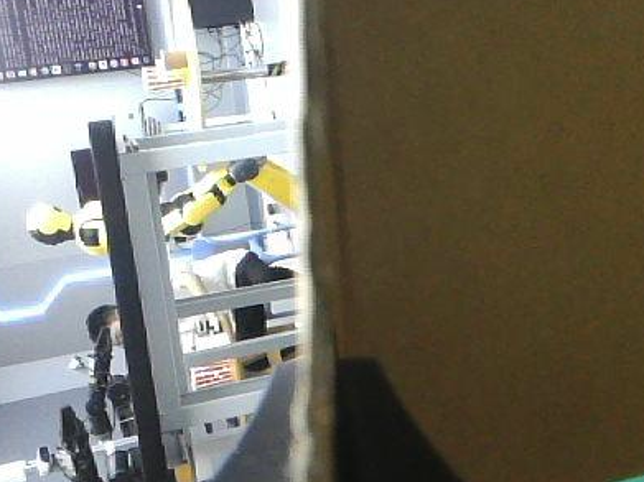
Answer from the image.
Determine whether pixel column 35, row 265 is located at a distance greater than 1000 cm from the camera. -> no
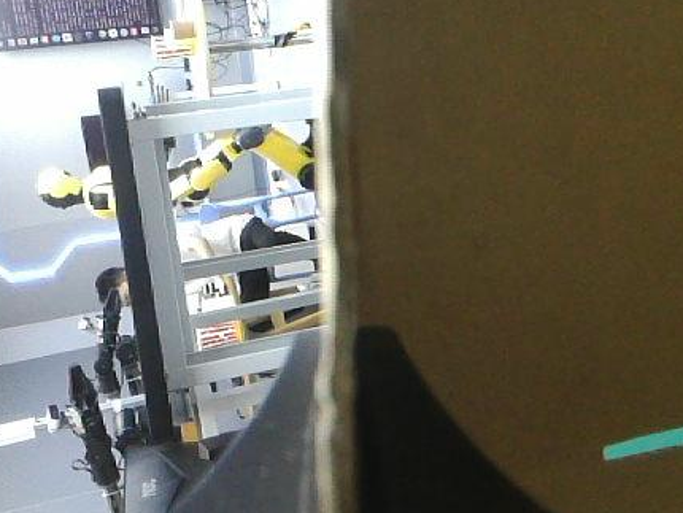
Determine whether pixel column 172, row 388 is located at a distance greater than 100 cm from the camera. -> yes
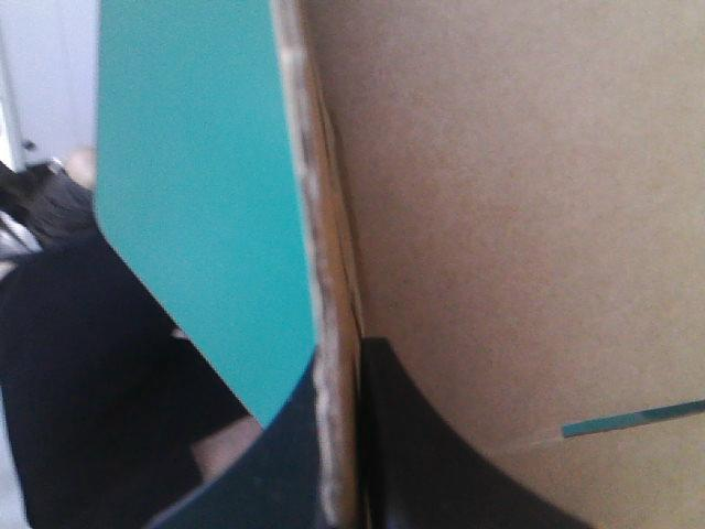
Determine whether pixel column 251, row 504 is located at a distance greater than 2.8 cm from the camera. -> yes
